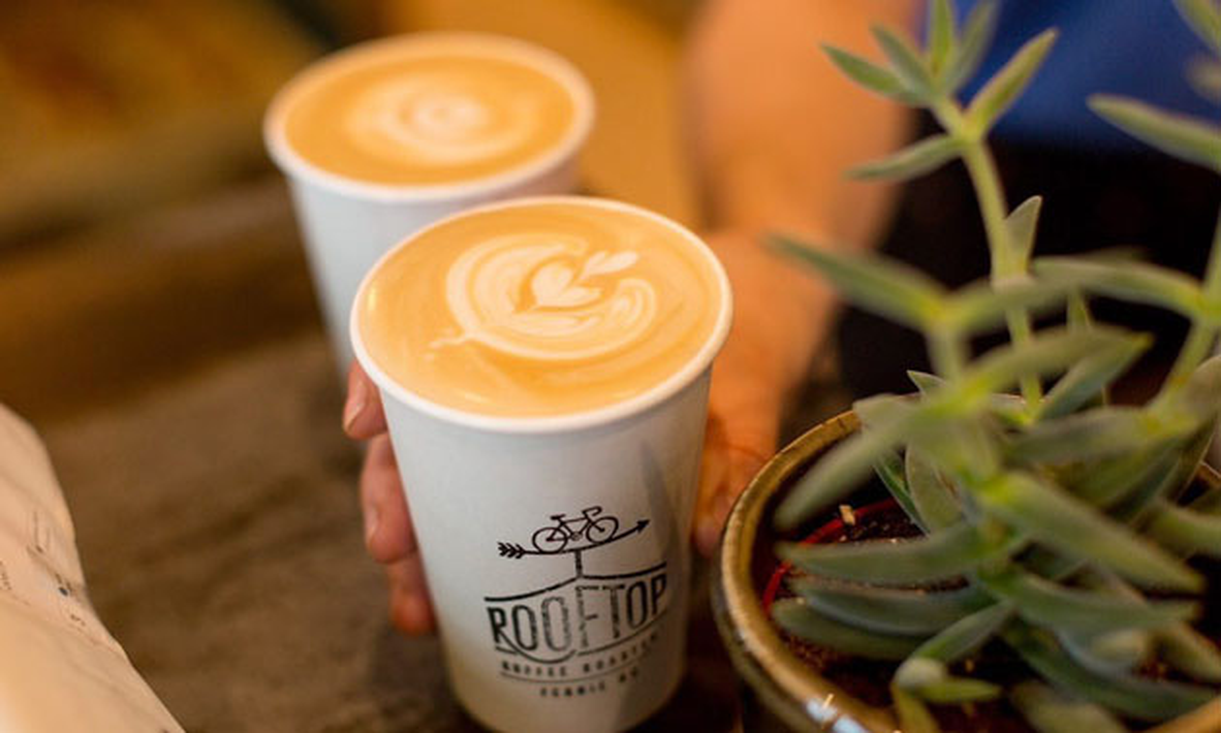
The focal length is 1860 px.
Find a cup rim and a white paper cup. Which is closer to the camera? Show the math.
Cup rim: pixel (570, 417), depth ≈ 40.8 cm
White paper cup: pixel (392, 208), depth ≈ 52.6 cm
Comparison: 40.8 < 52.6
Closer to the camera: cup rim
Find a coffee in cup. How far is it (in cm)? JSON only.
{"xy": [417, 142], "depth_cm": 56.8}
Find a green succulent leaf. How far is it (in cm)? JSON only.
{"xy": [904, 555], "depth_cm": 36.1}
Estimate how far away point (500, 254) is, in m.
0.467
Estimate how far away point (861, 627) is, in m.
0.380
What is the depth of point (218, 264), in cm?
67.3
